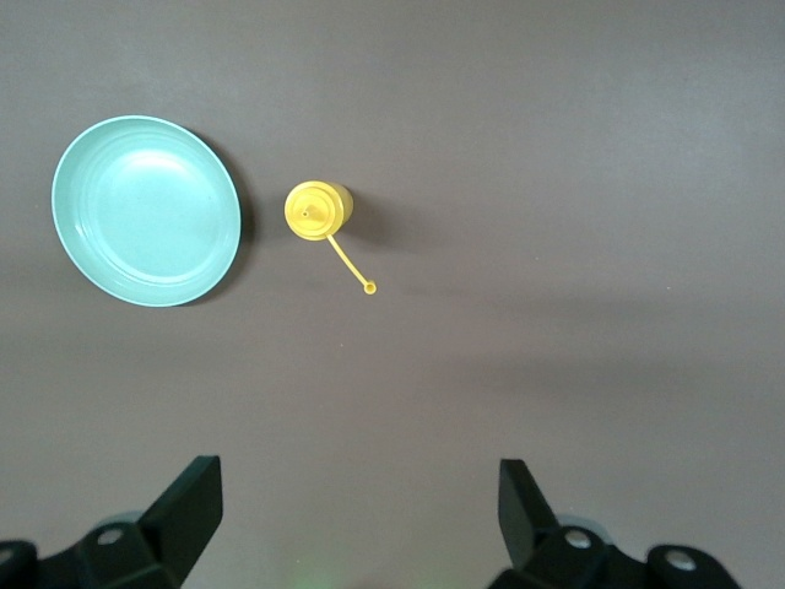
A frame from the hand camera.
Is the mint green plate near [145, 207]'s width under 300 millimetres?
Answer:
Yes.
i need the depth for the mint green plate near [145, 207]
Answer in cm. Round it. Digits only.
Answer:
51
